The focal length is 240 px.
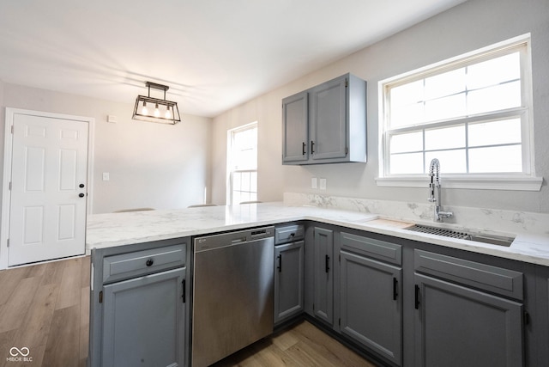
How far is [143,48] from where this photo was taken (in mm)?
2324

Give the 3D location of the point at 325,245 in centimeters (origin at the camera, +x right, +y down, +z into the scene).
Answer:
(41, 49, 188)

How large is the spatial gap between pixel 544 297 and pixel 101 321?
2000mm

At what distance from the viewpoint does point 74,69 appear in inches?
108

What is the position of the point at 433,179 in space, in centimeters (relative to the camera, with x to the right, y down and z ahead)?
(115, -3, 171)

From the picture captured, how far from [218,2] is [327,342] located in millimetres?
2677

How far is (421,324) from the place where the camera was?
1340 millimetres

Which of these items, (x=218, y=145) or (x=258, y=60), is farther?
(x=218, y=145)

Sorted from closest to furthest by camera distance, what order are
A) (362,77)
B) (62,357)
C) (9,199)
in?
(62,357)
(362,77)
(9,199)

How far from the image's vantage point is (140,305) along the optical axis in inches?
50.0

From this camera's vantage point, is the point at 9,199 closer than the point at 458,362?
No

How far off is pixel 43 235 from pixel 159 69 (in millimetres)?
2928

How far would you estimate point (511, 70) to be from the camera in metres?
1.58

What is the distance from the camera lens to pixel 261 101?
3.63m

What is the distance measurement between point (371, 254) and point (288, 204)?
4.96 ft

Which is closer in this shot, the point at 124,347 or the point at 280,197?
the point at 124,347

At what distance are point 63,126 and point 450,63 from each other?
15.7 ft

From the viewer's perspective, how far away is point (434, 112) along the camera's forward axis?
1.93 metres

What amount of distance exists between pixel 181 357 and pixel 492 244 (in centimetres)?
187

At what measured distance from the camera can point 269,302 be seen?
1.79 meters

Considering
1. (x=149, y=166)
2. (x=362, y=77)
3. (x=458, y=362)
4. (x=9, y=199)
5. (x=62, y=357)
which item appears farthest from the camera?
(x=149, y=166)

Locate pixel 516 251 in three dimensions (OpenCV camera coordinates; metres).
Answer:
(1.08, 0.30, 1.05)

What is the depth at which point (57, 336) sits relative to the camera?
183cm
